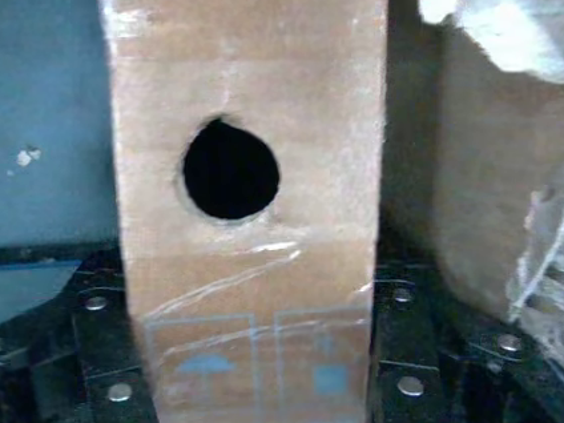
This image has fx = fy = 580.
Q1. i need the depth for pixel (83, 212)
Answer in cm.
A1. 24.3 cm

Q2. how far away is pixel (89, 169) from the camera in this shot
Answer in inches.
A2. 9.5 in

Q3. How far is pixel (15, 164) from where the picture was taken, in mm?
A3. 234 mm

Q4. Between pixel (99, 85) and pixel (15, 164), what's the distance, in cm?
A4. 4.9 cm

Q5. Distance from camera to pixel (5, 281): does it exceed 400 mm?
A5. no

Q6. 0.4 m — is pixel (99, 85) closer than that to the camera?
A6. yes

